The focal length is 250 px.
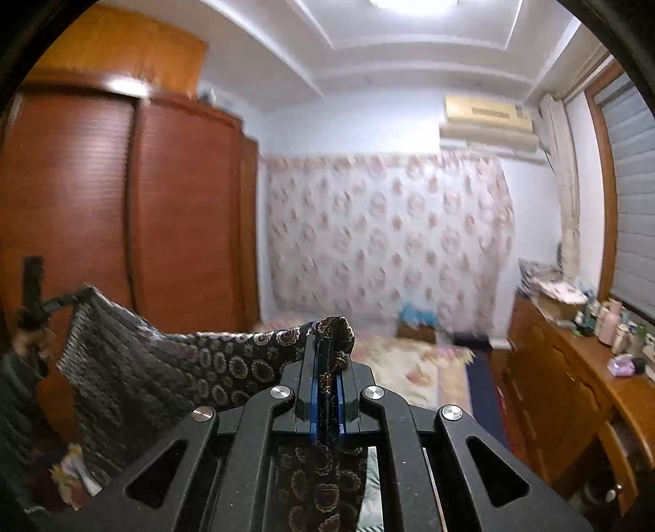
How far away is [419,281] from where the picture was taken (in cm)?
213.6

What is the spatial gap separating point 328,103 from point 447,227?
5.274 ft

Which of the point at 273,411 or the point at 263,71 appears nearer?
the point at 273,411

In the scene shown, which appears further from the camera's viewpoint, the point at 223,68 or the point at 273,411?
the point at 223,68

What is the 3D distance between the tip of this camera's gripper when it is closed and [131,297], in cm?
115.1

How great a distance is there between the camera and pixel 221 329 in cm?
149.7

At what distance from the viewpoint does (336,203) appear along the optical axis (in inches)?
88.96

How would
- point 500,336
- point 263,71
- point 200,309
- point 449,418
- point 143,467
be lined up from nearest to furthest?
1. point 143,467
2. point 449,418
3. point 200,309
4. point 263,71
5. point 500,336

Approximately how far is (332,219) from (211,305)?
4.394ft

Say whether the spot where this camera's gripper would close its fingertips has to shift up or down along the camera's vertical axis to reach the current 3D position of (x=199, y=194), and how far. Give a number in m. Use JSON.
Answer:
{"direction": "up", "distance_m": 0.488}

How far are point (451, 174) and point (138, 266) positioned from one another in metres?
2.230

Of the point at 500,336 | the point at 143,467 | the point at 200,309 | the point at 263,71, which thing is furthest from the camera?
the point at 500,336

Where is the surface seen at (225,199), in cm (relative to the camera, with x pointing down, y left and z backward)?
(-48.0, 60.4, -140.7)

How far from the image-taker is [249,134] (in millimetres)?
2324

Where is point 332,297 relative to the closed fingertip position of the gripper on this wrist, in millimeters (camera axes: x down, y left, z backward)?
(115, -43, -2304)

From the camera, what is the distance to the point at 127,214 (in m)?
0.824

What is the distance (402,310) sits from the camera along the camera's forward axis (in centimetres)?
222.8

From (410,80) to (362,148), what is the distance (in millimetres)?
803

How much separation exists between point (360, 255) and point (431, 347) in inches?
41.14

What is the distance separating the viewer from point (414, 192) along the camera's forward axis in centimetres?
201.6

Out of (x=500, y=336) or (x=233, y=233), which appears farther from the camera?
(x=500, y=336)

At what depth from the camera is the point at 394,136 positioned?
195.9 centimetres

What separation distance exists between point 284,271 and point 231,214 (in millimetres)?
1143

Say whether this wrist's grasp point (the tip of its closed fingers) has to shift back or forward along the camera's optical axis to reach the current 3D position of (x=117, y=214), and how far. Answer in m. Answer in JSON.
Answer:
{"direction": "forward", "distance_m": 0.648}

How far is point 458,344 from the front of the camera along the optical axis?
2.014 metres

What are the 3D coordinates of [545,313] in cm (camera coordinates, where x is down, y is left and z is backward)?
(21.1, -142.7, -124.9)

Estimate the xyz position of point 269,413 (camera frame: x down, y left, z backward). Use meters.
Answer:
(0.039, 0.017, -0.069)
